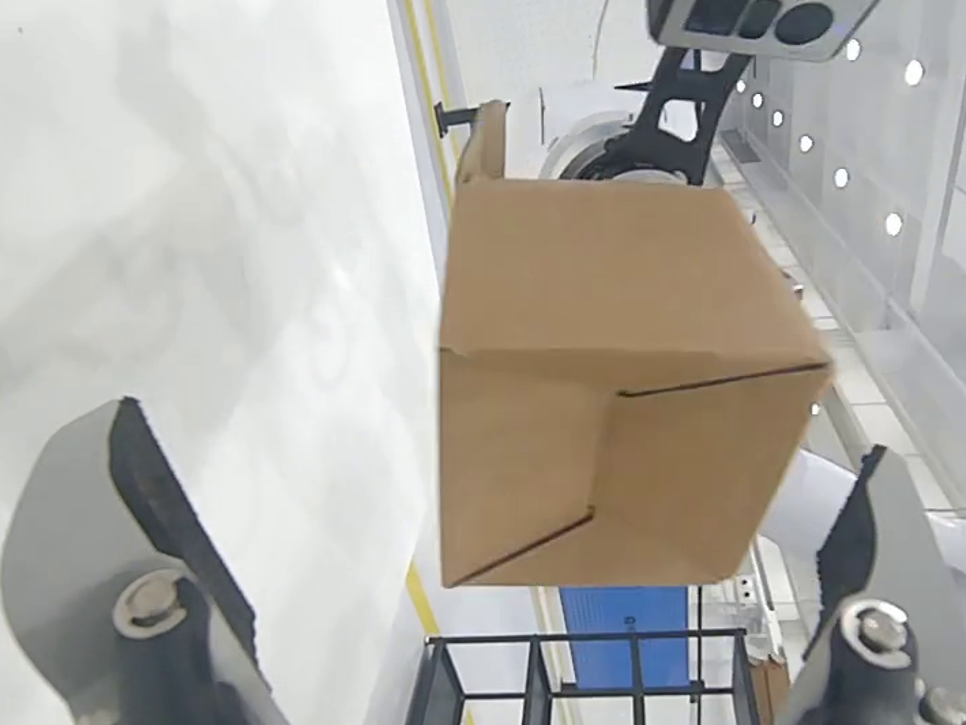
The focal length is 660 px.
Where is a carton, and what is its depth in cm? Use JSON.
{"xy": [612, 371], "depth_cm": 12.8}
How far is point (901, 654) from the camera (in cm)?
8.0
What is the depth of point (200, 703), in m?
0.066
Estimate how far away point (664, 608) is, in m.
3.745
